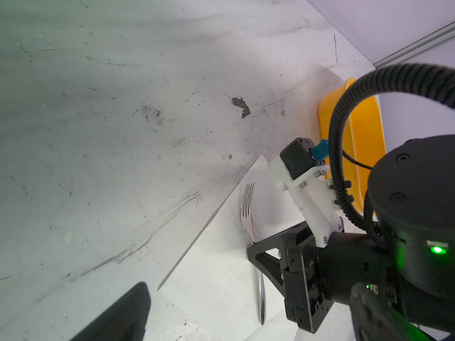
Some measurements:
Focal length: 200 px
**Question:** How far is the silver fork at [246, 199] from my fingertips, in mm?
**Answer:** around 178 millimeters

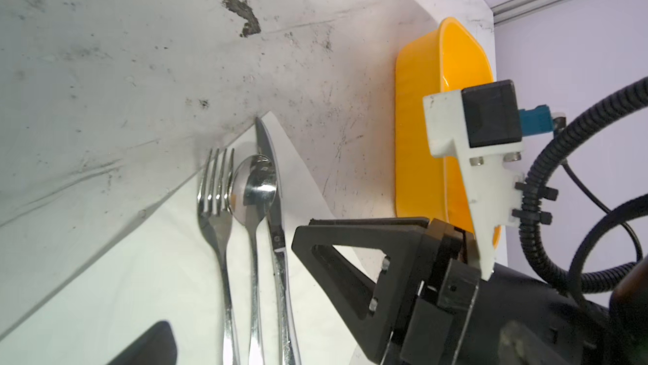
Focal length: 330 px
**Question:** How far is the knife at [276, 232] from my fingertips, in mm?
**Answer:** around 157 millimeters

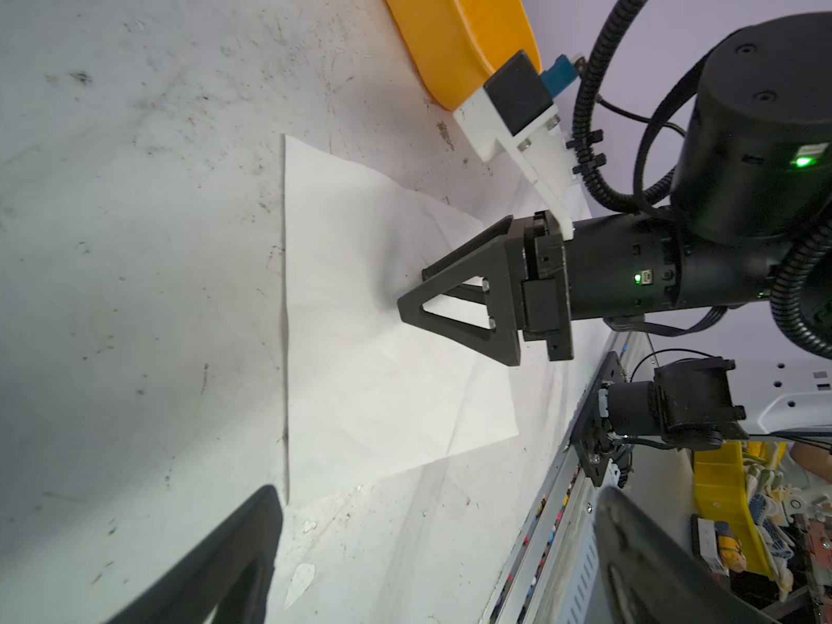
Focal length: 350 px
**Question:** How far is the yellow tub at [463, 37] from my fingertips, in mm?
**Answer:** around 317 millimeters

